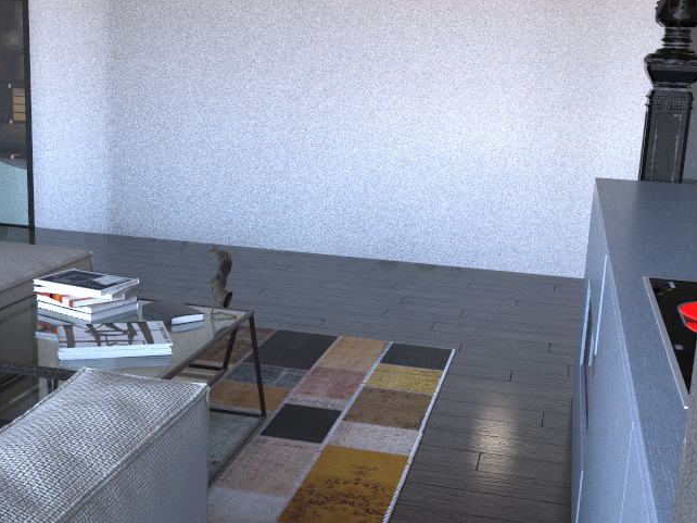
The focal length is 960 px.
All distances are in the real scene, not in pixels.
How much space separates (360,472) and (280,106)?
346 cm

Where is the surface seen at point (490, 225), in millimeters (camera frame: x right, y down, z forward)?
(851, -215, 5813)

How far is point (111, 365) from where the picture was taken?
256 cm

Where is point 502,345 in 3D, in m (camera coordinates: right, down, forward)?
(0.69, 0.38, 4.33)

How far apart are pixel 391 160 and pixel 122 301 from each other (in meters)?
3.07

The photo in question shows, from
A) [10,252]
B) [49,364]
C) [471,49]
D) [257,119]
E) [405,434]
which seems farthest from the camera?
[257,119]

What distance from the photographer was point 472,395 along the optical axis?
12.0 ft

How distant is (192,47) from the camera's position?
6.01 meters

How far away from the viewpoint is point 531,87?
5603mm

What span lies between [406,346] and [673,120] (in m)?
1.44

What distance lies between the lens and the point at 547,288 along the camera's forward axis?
5.45 meters

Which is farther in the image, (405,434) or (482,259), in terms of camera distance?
(482,259)

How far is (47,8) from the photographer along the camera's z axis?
6.17 meters

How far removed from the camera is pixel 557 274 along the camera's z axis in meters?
5.78

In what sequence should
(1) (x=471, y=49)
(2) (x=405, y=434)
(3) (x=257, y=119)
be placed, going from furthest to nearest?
(3) (x=257, y=119) → (1) (x=471, y=49) → (2) (x=405, y=434)

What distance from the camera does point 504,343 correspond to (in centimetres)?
437

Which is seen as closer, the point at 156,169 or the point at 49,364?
the point at 49,364

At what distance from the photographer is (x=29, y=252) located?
400 centimetres

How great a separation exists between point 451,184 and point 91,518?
467 cm

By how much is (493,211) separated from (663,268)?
12.4 feet

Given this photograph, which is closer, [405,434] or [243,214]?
[405,434]

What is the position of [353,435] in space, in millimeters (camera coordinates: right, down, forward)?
(16, 579, 3198)

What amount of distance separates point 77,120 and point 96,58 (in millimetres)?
424
